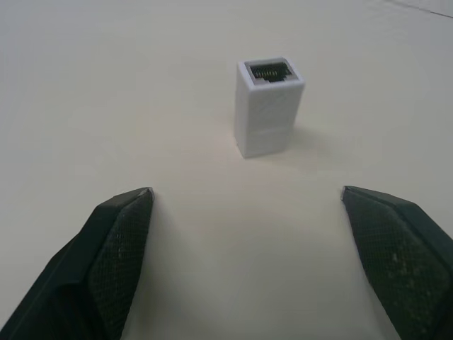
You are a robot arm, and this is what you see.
Prompt: Give the true size of the small white boxy plastic coupler at column 269, row 106 along its longest axis. (Unit: inches)
Response: 1.4 inches

Prompt: Width of the small white boxy plastic coupler at column 269, row 106 please. (Unit: inches)
Response: 0.9 inches

